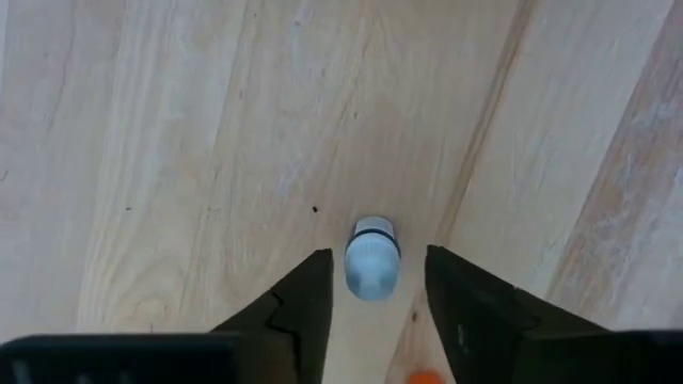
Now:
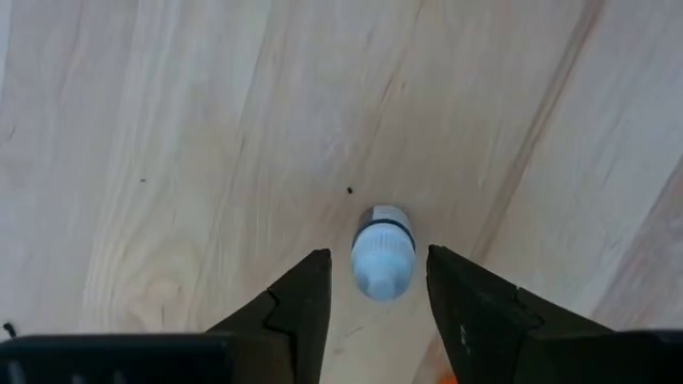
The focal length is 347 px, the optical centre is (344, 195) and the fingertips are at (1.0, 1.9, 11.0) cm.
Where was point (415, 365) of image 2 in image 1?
[386, 365]
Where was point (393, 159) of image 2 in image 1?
[351, 179]
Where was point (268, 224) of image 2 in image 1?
[243, 243]
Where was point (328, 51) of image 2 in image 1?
[287, 88]
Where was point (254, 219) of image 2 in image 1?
[230, 239]
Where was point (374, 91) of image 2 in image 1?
[330, 120]
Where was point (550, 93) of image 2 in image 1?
[485, 113]
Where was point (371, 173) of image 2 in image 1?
[333, 192]
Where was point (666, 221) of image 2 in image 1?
[593, 223]
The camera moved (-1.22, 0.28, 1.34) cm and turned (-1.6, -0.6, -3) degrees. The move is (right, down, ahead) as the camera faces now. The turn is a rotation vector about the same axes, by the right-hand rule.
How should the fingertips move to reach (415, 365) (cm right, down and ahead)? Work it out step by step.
In image 1: (386, 365)
Lens distortion: small
With the camera's turn undone = (386, 365) rotated by (1.6, 0.6, 3) degrees = (381, 355)
Disparity in x = 381 − 415 = -34 px
Pixels from centre = 381 − 344 = 37 px
Depth = (focal length × move right − pixels from centre × move ahead) ÷ disparity = (347 × (-1.22) − 37 × 1.34) ÷ (-34) = (-423.34 − 49.58) ÷ (-34) = -472.92 ÷ (-34) = 13.9 cm
Right of the camera = (x − centre x) × depth ÷ focal length = (415 − 344) × 13.9 ÷ 347 = 2.8 cm
Down from the camera = (y − centre y) × depth ÷ focal length = (365 − 195) × 13.9 ÷ 347 = 6.8 cm
From the fingertips = (right, down, depth) − fingertips = (2.8, 6.8, 13.9) − (1.0, 1.9, 11.0) = (1.8, 4.9, 2.9) cm
Would the fingertips close on that exact spot? no
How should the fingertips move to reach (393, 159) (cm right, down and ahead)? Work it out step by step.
In image 1: (351, 179)
Lens distortion: small
With the camera's turn undone = (351, 179) rotated by (1.6, 0.6, 3) degrees = (356, 170)
Disparity in x = 356 − 393 = -37 px
Pixels from centre = 356 − 344 = 12 px
Depth = (focal length × move right − pixels from centre × move ahead) ÷ disparity = (347 × (-1.22) − 12 × 1.34) ÷ (-37) = (-423.34 − 16.08) ÷ (-37) = -439.42 ÷ (-37) = 11.9 cm
Right of the camera = (x − centre x) × depth ÷ focal length = (393 − 344) × 11.9 ÷ 347 = 1.7 cm
Down from the camera = (y − centre y) × depth ÷ focal length = (159 − 195) × 11.9 ÷ 347 = -1.2 cm
From the fingertips = (right, down, depth) − fingertips = (1.7, -1.2, 11.9) − (1.0, 1.9, 11.0) = (0.7, -3.1, 0.9) cm
Would the fingertips close on that exact spot? no
